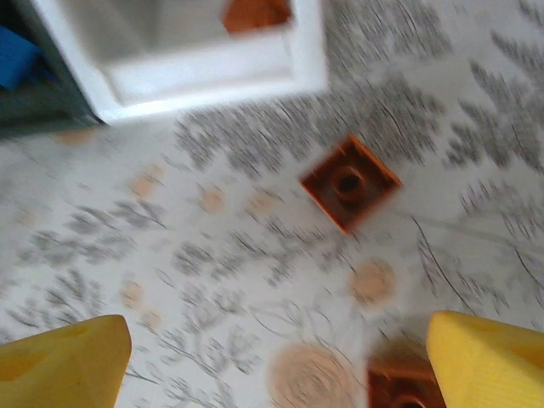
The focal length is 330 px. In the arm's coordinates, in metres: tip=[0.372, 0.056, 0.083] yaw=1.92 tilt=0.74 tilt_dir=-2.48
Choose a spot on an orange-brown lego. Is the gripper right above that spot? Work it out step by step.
Orange-brown lego: pixel (352, 183)
Where the gripper would land: (316, 314)
Error right in the picture ≈ 0.022 m
Error up in the picture ≈ 0.055 m
Picture right, in the arm's axes = (cos(yaw), sin(yaw)) = (cos(1.92), sin(1.92)) = (-0.342, 0.940)
Picture up, in the arm's axes = (-sin(yaw), cos(yaw)) = (-0.940, -0.342)
Move = error right × picture right + error up × picture up = 0.022 × (-0.342, 0.940) + 0.055 × (-0.940, -0.342) = (-0.059, 0.002) m
Goal = tip + move = (0.372, 0.056) + (-0.059, 0.002) = (0.313, 0.058) m
Length of the move = √((-0.059)² + 0.002²) = 0.059 m
Lined up (within 0.02 m)? 0.059 ≥ 0.02, so no
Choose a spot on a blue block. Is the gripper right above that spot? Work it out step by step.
Blue block: pixel (19, 53)
Where the gripper would land: (316, 314)
Error right in the picture ≈ -0.164 m
Error up in the picture ≈ 0.151 m
Picture right, in the arm's axes = (cos(yaw), sin(yaw)) = (cos(1.92), sin(1.92)) = (-0.342, 0.940)
Picture up, in the arm's axes = (-sin(yaw), cos(yaw)) = (-0.940, -0.342)
Move = error right × picture right + error up × picture up = -0.164 × (-0.342, 0.940) + 0.151 × (-0.940, -0.342) = (-0.086, -0.206) m
Goal = tip + move = (0.372, 0.056) + (-0.086, -0.206) = (0.286, -0.150) m
Length of the move = √((-0.086)² + (-0.206)²) = 0.223 m
Lined up (within 0.02 m)? 0.223 ≥ 0.02, so no
